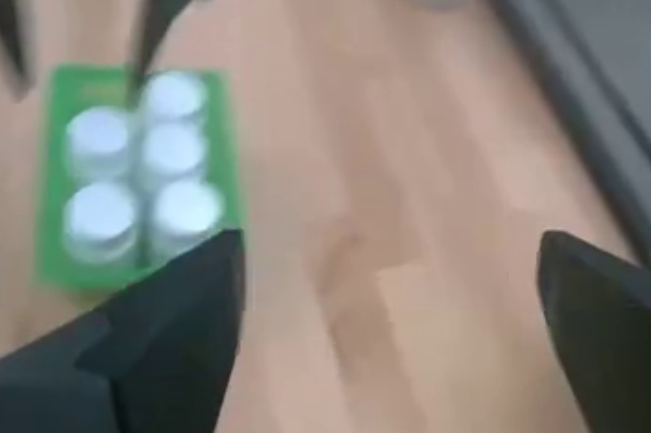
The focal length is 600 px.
### What's the left-right separation from the fingertips to the green basket at x=84, y=86?
Options: left by 17.5 centimetres | right by 17.5 centimetres
left by 17.5 centimetres

### How much reach is still needed along the approach axis to get level with the green basket at x=84, y=86?
Options: 17.9 centimetres | 29.6 centimetres
29.6 centimetres

